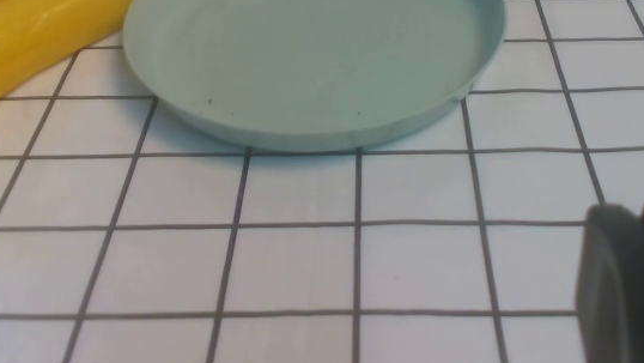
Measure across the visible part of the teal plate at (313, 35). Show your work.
True size ~ 19.0 cm
Edges: (123, 35), (502, 35)
Apparent size = 502 - 123 = 379 px
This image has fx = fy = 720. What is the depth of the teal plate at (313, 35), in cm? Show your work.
Distance = focal length * true size / apparent size = 720 * 19.0 / 379 = 36.1 cm
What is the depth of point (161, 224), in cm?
29.9
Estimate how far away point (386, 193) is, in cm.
30.7
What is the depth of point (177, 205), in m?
0.306
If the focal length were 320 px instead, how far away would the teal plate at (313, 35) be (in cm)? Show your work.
Distance = focal length * true size / apparent size = 320 * 19.0 / 379 = 16.0 cm
